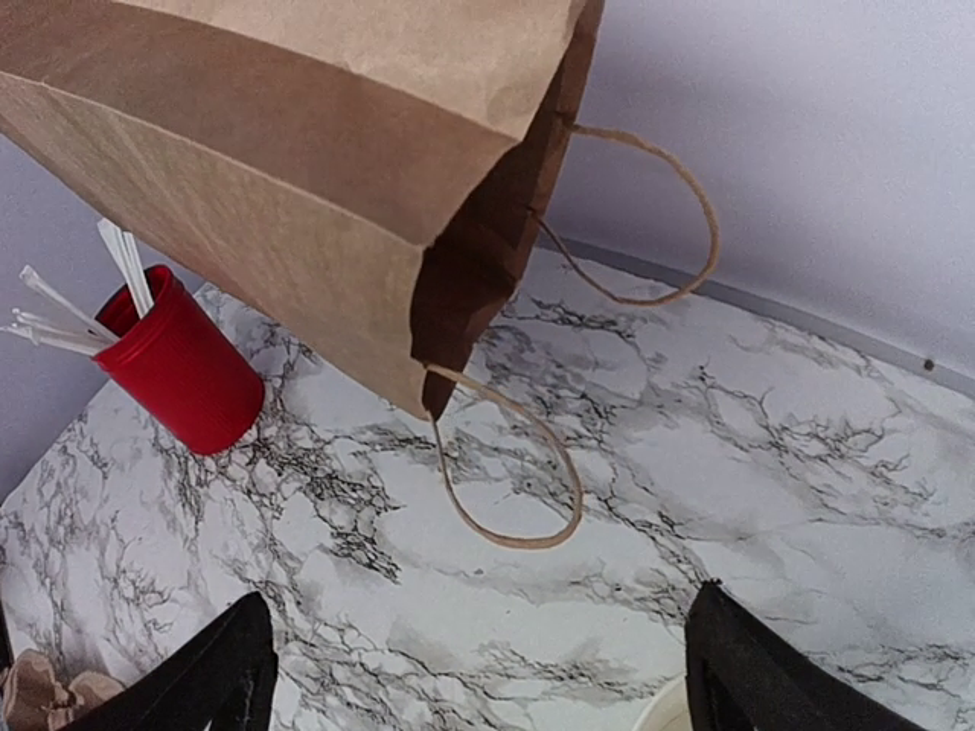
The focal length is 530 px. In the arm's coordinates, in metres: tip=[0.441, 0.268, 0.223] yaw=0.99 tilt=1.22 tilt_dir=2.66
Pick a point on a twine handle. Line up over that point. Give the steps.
Twine handle: pixel (529, 544)
Going straight down, the gripper lands at: (580, 707)
Gap right in the picture ≈ -0.022 m
Gap up in the picture ≈ 0.106 m
Picture right, in the arm's axes = (cos(yaw), sin(yaw)) = (cos(0.99), sin(0.99)) = (0.549, 0.836)
Picture up, in the arm's axes = (-sin(yaw), cos(yaw)) = (-0.836, 0.549)
Move = gap right × picture right + gap up × picture up = -0.022 × (0.549, 0.836) + 0.106 × (-0.836, 0.549) = (-0.101, 0.040) m
Goal = tip + move = (0.441, 0.268) + (-0.101, 0.040) = (0.340, 0.308) m
Length of the move = √((-0.101)² + 0.040²) = 0.109 m
Already lined up (within 0.02 m)? 0.109 ≥ 0.02, so no
